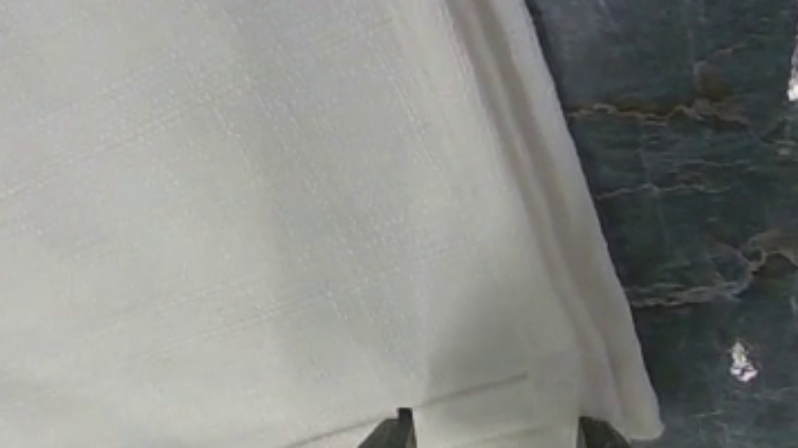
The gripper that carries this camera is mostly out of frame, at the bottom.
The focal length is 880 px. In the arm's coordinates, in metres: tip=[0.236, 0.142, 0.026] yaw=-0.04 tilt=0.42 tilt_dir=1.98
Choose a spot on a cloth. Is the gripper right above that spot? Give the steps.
Cloth: at (189, 180)
Going straight down, the gripper lands at: (509, 398)
Offset right in the picture ≈ -0.056 m
Offset up in the picture ≈ 0.039 m
Picture right, in the arm's axes = (cos(yaw), sin(yaw)) = (cos(-0.04), sin(-0.04)) = (0.999, -0.040)
Picture up, in the arm's axes = (-sin(yaw), cos(yaw)) = (0.040, 0.999)
Move = offset right · picture right + offset up · picture up = -0.056 · (0.999, -0.040) + 0.039 · (0.040, 0.999) = (-0.054, 0.041) m
New position = tip + move = (0.236, 0.142) + (-0.054, 0.041) = (0.182, 0.183) m
Length of the move = √((-0.054)² + 0.041²) = 0.068 m
Lined up (within 0.02 m)? 0.068 ≥ 0.02, so no
